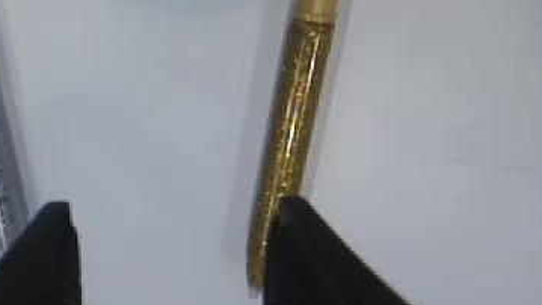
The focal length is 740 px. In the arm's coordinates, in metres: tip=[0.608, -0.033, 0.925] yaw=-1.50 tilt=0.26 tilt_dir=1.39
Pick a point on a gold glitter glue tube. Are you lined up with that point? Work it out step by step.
Gold glitter glue tube: pixel (308, 41)
Going straight down, the gripper lands at: (260, 4)
Offset right in the image ≈ 0.017 m
Offset up in the image ≈ -0.007 m
Image right, in the arm's axes = (cos(yaw), sin(yaw)) = (cos(-1.50), sin(-1.50)) = (0.071, -0.997)
Image up, in the arm's axes = (-sin(yaw), cos(yaw)) = (0.997, 0.071)
Move = offset right · image right + offset up · image up = 0.017 · (0.071, -0.997) + (-0.007) · (0.997, 0.071) = (-0.006, -0.017) m
New position = tip + move = (0.608, -0.033) + (-0.006, -0.017) = (0.602, -0.050) m
Distance to move = √((-0.006)² + (-0.017)²) = 0.018 m
Lined up (within 0.02 m)? 0.018 < 0.02, so yes
